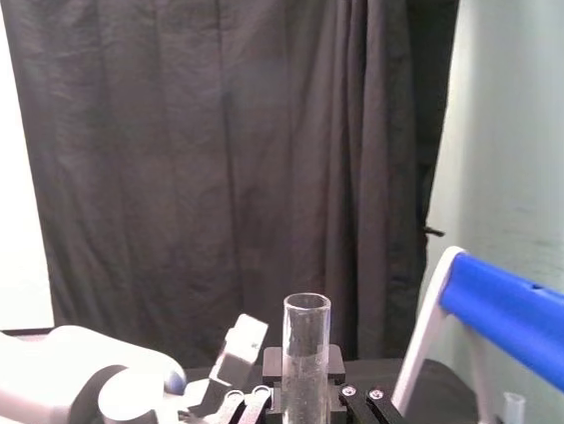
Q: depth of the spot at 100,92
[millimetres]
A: Maybe 1162 mm.
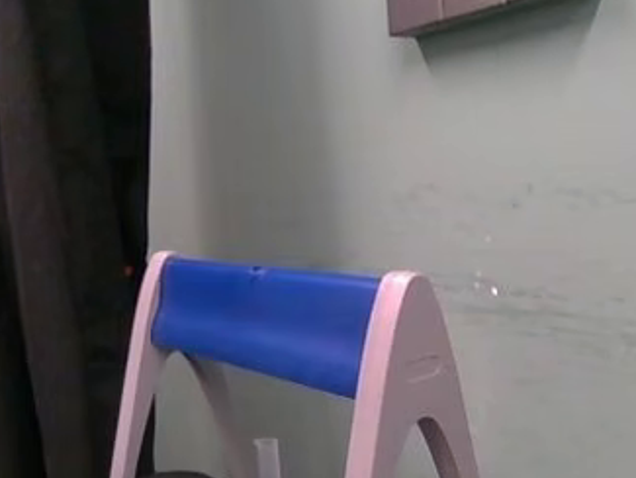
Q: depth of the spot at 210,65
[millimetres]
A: Maybe 1292 mm.
